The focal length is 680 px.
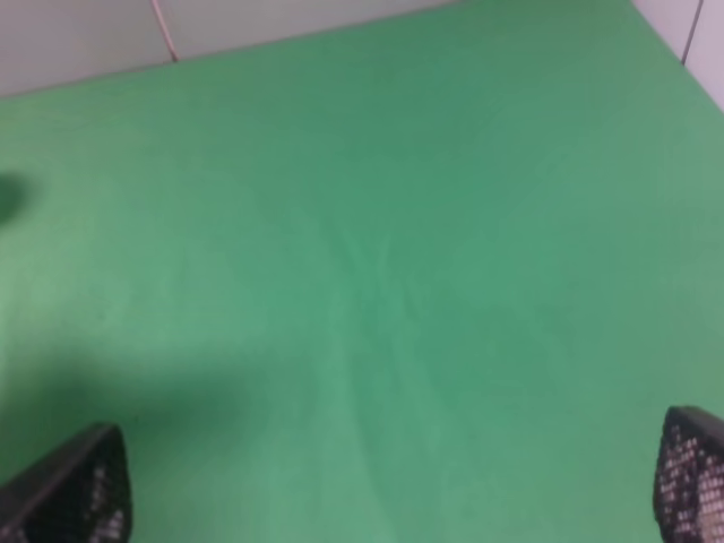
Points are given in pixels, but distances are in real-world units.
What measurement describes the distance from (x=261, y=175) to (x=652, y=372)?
0.308 metres

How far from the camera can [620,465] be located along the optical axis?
34.7 cm

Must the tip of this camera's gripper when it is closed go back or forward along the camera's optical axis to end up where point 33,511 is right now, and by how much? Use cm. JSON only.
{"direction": "back", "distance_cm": 2.5}

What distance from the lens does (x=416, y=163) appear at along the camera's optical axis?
0.515 m

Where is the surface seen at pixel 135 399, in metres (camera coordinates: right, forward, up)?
(-0.133, 0.407, -0.073)

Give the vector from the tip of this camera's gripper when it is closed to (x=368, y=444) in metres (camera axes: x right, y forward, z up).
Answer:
(0.000, 0.251, -0.060)

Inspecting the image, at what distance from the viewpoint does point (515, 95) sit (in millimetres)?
554

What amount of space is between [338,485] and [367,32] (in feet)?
1.448

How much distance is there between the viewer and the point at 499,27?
0.621 metres

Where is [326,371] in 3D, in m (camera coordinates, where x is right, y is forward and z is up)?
(-0.019, 0.404, -0.057)

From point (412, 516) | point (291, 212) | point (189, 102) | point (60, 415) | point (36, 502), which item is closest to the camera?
point (36, 502)

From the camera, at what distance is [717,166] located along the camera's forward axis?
0.473 metres

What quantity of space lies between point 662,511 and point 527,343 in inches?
10.98

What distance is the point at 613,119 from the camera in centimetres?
51.9

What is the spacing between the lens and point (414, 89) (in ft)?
1.889

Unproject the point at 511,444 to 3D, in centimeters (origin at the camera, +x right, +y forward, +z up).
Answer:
(8.1, 36.1, -8.8)

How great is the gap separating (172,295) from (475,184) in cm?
22.6

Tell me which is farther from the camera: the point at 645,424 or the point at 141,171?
the point at 141,171

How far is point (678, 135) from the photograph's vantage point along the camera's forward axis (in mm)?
498

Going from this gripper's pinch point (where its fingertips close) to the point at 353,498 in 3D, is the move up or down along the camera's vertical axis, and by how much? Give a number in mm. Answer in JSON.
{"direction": "down", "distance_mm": 84}

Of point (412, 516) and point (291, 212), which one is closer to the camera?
point (412, 516)

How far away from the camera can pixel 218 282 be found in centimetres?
46.1

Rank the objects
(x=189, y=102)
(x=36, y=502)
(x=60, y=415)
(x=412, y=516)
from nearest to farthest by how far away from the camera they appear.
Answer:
(x=36, y=502) → (x=412, y=516) → (x=60, y=415) → (x=189, y=102)

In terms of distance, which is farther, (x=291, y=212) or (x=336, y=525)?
(x=291, y=212)

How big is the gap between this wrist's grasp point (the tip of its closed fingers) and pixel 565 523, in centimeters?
24.9

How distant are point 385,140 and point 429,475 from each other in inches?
10.97

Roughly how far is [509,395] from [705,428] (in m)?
0.278
